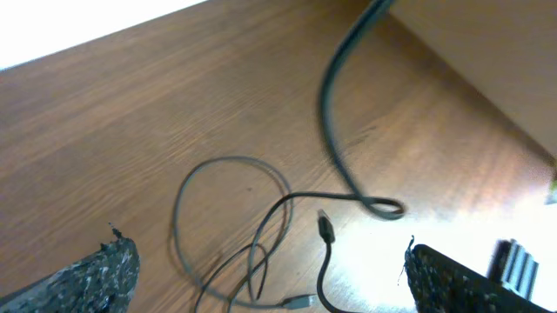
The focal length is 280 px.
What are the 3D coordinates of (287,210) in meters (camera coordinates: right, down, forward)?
(0.013, 0.080, 0.421)

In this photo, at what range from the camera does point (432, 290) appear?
8.4 centimetres

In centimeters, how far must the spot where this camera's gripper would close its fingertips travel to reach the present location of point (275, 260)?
30.9

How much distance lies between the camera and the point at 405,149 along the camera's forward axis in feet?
1.811

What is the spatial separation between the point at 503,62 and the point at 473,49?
7.2cm

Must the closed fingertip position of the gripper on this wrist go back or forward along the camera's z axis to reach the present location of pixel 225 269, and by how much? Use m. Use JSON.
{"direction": "forward", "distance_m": 0.265}

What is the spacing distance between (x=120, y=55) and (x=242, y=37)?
0.220 m

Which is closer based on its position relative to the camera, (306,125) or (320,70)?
(306,125)

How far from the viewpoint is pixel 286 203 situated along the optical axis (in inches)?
16.76

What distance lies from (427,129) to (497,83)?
277 mm

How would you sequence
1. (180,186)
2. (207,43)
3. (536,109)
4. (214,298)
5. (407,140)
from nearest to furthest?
(214,298)
(180,186)
(207,43)
(407,140)
(536,109)

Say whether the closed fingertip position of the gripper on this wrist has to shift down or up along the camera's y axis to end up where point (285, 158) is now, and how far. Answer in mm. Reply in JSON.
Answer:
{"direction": "up", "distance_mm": 31}

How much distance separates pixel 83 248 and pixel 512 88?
91.6 cm

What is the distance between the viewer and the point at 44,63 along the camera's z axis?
40.7 cm

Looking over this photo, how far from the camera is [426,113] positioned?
62.2 cm

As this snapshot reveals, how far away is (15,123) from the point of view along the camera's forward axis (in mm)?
359

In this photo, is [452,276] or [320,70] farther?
[320,70]

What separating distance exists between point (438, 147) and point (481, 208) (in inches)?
5.60

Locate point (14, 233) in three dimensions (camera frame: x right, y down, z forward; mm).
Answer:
(-293, 85, 310)

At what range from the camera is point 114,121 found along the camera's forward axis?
40.0 cm

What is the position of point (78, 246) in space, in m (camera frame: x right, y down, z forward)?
(-0.231, 0.104, 0.323)

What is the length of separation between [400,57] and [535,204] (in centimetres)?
43.8

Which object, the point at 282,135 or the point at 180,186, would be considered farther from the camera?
the point at 282,135

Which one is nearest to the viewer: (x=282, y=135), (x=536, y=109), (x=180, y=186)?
(x=180, y=186)

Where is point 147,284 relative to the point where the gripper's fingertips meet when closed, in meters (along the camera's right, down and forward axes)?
(-0.153, 0.116, 0.232)

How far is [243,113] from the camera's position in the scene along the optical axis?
47.3 cm

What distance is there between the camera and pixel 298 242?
0.405m
